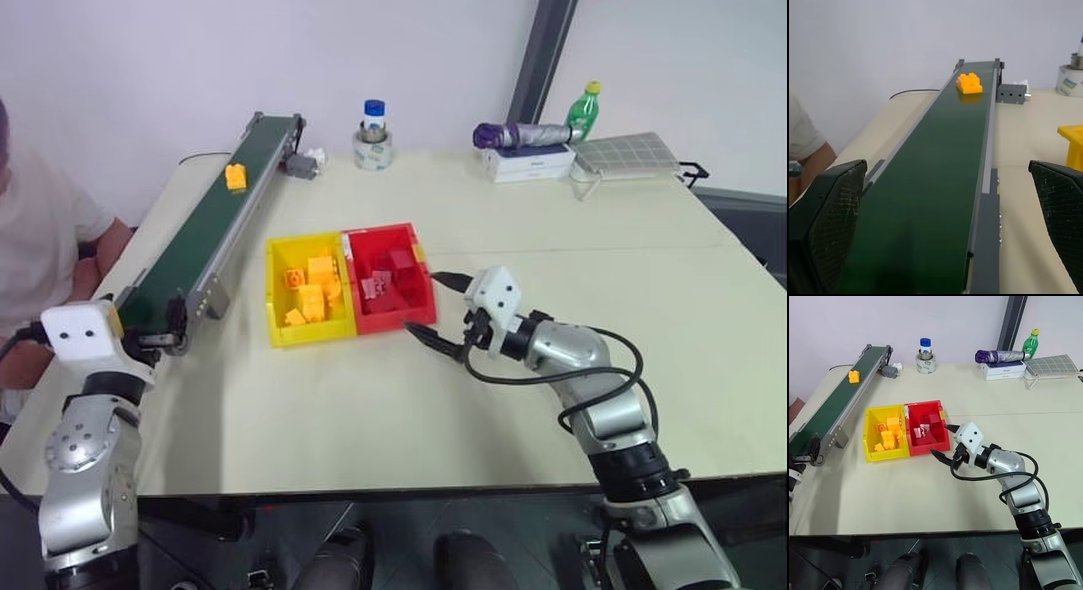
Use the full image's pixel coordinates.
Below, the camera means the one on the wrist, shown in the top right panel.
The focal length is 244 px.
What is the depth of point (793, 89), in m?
0.609
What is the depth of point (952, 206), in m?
0.169
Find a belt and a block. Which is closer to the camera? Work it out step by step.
Belt: at (939, 183), depth ≈ 19.5 cm
Block: at (970, 82), depth ≈ 42.1 cm
Comparison: 19.5 < 42.1
Answer: belt
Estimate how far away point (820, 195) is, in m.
0.068
